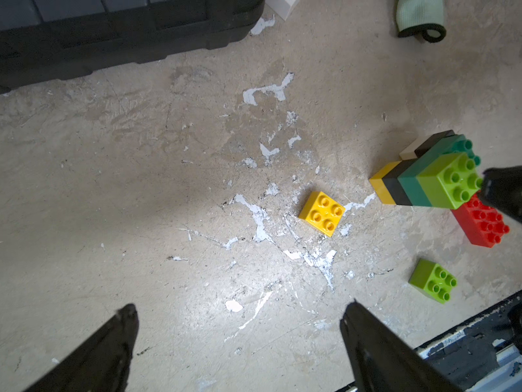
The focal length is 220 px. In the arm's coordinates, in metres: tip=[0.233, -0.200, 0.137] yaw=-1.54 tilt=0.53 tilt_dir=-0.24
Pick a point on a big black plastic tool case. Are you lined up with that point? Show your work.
Big black plastic tool case: pixel (5, 44)
Going straight down, the gripper lands at: (225, 251)
Error right in the image ≈ -0.146 m
Error up in the image ≈ 0.141 m
Image right, in the arm's axes = (cos(yaw), sin(yaw)) = (cos(-1.54), sin(-1.54)) = (0.031, -1.000)
Image up, in the arm's axes = (-sin(yaw), cos(yaw)) = (1.000, 0.031)
Move = error right × image right + error up × image up = -0.146 × (0.031, -1.000) + 0.141 × (1.000, 0.031) = (0.136, 0.150) m
New position = tip + move = (0.233, -0.200) + (0.136, 0.150) = (0.369, -0.050) m
Distance to move = √(0.136² + 0.150²) = 0.202 m
Lined up (within 0.02 m)? 0.202 ≥ 0.02, so no
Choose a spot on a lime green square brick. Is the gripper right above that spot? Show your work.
Lime green square brick: pixel (431, 279)
Going straight down, the gripper lands at: (225, 251)
Error right in the image ≈ 0.222 m
Error up in the image ≈ -0.033 m
Image right, in the arm's axes = (cos(yaw), sin(yaw)) = (cos(-1.54), sin(-1.54)) = (0.031, -1.000)
Image up, in the arm's axes = (-sin(yaw), cos(yaw)) = (1.000, 0.031)
Move = error right × image right + error up × image up = 0.222 × (0.031, -1.000) + (-0.033) × (1.000, 0.031) = (-0.026, -0.223) m
New position = tip + move = (0.233, -0.200) + (-0.026, -0.223) = (0.207, -0.423) m
Distance to move = √((-0.026)² + (-0.223)²) = 0.225 m
Lined up (within 0.02 m)? 0.225 ≥ 0.02, so no
